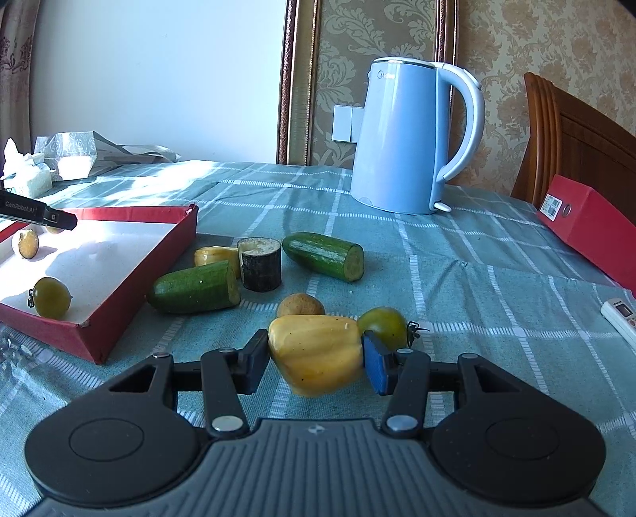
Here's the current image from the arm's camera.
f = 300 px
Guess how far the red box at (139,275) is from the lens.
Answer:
It's about 19.6cm away.
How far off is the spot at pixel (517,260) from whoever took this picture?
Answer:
32.0cm, roughly.
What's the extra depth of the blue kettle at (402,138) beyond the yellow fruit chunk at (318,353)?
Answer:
Approximately 26.0cm.
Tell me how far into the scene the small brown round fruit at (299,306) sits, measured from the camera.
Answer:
The depth is 18.9cm.
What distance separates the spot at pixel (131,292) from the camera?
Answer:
18.7cm, roughly.
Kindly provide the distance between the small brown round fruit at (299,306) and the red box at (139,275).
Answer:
Just about 12.4cm.
